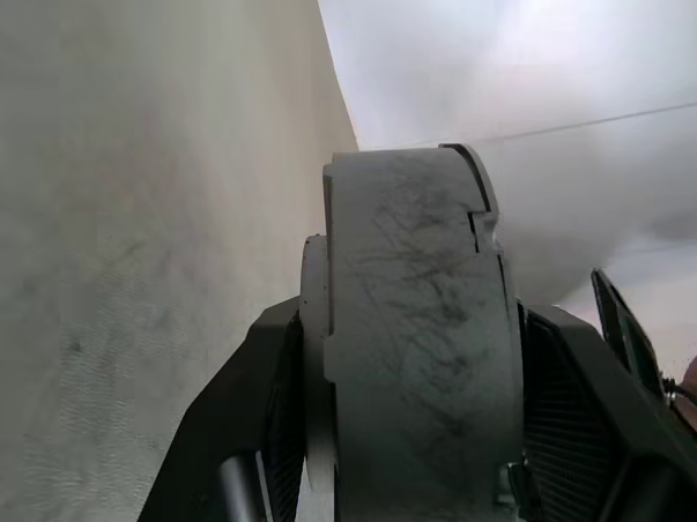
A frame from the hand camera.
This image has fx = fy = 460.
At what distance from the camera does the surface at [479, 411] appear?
0.066 m or so.

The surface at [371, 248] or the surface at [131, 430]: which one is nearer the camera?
Looks like the surface at [371, 248].

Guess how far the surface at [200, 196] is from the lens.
The surface at [200, 196] sits about 0.172 m away.

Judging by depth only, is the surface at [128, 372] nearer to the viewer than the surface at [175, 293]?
Yes

